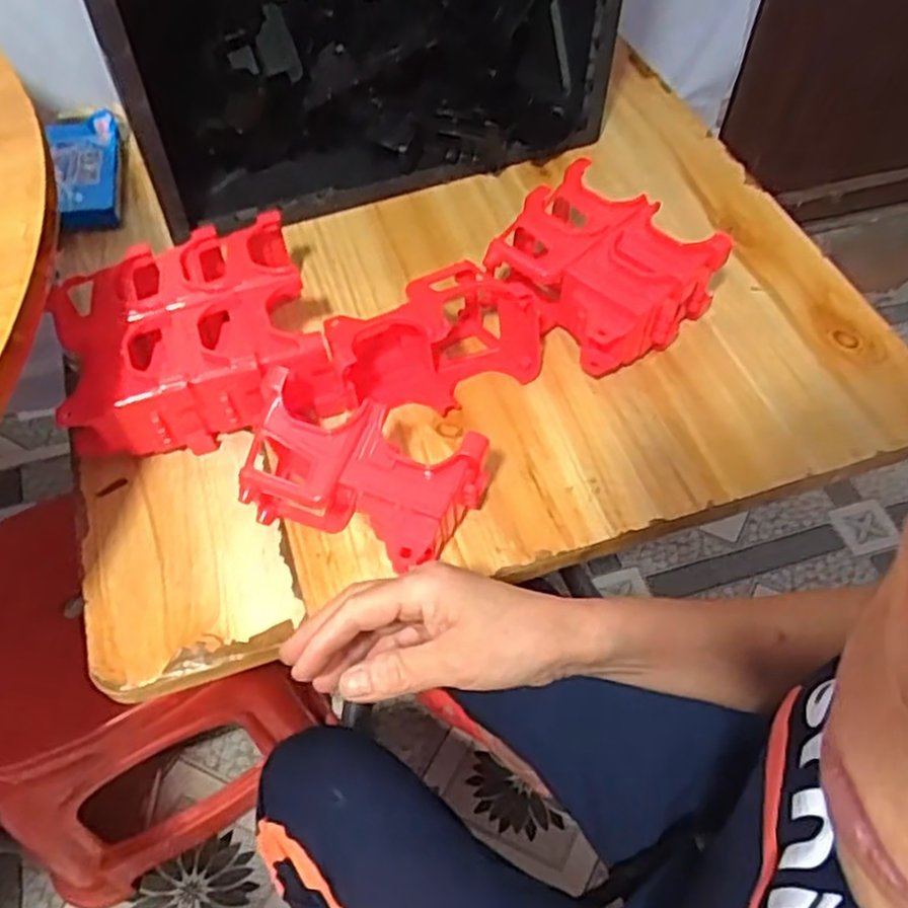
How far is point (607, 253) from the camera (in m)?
0.59
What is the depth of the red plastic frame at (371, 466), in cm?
50.8
